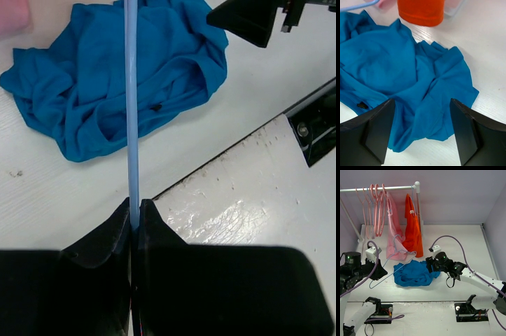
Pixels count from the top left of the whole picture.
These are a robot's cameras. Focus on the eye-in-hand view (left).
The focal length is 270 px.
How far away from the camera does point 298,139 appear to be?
0.571 m

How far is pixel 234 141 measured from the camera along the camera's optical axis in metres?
0.514

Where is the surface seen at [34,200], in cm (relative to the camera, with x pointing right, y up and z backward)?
(-19.4, -4.7, -38.3)

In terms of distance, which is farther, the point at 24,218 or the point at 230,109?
the point at 230,109

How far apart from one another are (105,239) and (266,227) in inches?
20.16

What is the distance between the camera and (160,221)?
10.7cm

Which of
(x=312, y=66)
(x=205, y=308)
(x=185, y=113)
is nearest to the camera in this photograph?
(x=205, y=308)

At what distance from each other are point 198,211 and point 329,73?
41.9cm

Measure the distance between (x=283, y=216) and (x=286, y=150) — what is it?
0.133 metres

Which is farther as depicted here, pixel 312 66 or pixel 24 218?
pixel 312 66

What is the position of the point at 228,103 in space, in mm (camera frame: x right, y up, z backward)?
(109, 116, -508)

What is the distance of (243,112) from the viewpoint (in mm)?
521

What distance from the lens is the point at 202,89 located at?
0.418m

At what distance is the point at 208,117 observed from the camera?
0.492 meters

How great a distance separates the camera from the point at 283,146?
21.97 inches

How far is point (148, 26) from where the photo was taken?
0.391 metres

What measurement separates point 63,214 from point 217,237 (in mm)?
272
